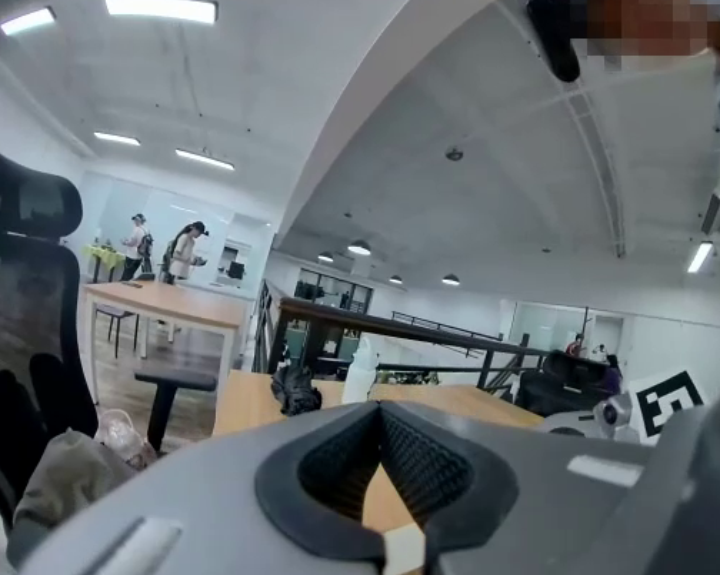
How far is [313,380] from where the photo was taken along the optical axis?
73.1 centimetres

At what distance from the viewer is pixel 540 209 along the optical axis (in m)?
3.061

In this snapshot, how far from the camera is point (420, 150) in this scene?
2875 millimetres

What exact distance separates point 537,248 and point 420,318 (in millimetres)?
3977

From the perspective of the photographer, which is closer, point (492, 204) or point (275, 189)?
point (492, 204)

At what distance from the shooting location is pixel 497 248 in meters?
4.891

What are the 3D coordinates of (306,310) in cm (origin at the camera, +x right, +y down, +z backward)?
(-21.6, 9.1, -84.9)

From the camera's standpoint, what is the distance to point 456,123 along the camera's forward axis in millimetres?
2239

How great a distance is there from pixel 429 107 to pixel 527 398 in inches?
122.66

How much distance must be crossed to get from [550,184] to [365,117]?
3289 millimetres

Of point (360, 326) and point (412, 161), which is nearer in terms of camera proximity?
point (360, 326)

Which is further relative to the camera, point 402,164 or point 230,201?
point 230,201

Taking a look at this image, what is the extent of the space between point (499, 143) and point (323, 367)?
3.380m

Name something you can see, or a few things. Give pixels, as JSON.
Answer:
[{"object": "case", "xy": [403, 552]}]

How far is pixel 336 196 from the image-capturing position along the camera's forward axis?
461.9cm

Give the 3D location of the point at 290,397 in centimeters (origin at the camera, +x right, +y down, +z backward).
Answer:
(-17.2, 26.6, -47.8)

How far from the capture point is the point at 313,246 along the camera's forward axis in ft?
21.055

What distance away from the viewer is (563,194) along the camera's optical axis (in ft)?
8.277
